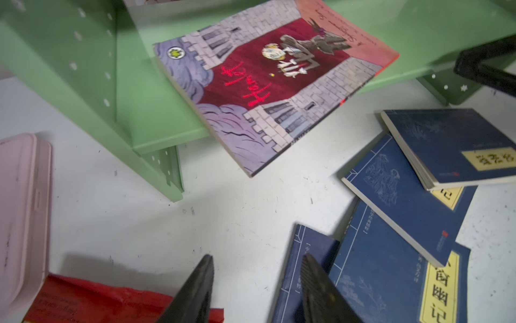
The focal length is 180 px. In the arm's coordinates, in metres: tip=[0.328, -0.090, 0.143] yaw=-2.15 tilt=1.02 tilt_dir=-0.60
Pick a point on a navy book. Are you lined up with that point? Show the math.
Navy book: pixel (393, 288)
Going straight down, the gripper lands at: (252, 268)
Error right in the image ≈ 0.145 m
Error up in the image ≈ -0.017 m
Image right, in the arm's axes = (cos(yaw), sin(yaw)) = (cos(-2.15), sin(-2.15)) = (-0.547, -0.837)
Image up, in the arm's axes = (-sin(yaw), cos(yaw)) = (0.837, -0.547)
Move = error right * image right + error up * image up = 0.145 * (-0.547, -0.837) + (-0.017) * (0.837, -0.547) = (-0.094, -0.112) m
Goal = tip + move = (0.328, -0.090) + (-0.094, -0.112) = (0.234, -0.202) m
Distance to move = sqrt((-0.094)^2 + (-0.112)^2) = 0.146 m
Lined up (within 0.02 m)? 0.146 >= 0.02, so no
